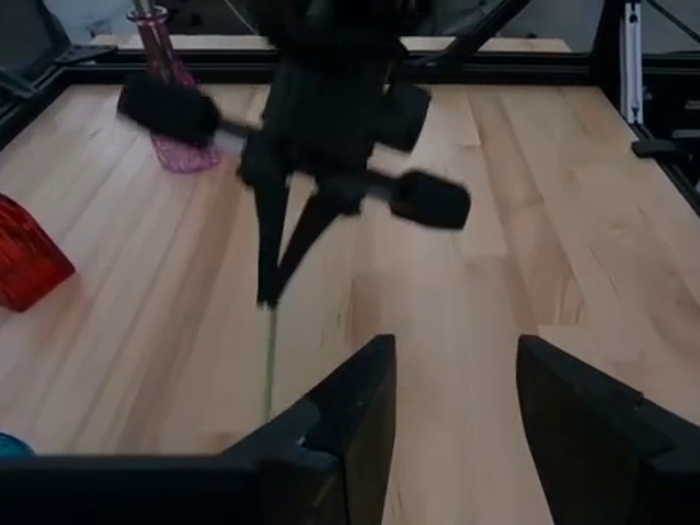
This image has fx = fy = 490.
gripper pushed 31 cm where it points... still short of the red vase near (8, 258)?
a. No
b. Yes
a.
What is the lateral distance, with direction, from the gripper tips to the red vase near (8, 258)?
a. left 31.2 cm
b. right 31.2 cm
a.
